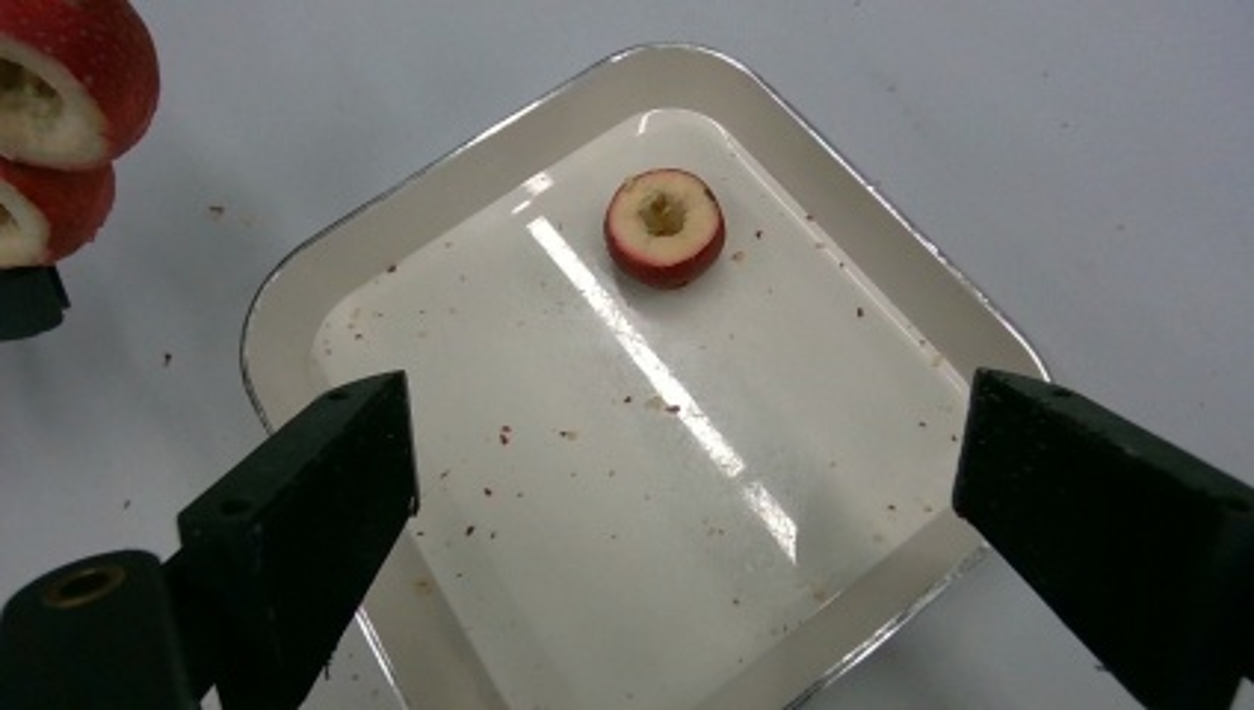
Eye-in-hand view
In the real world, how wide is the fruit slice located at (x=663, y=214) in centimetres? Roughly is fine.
3 cm
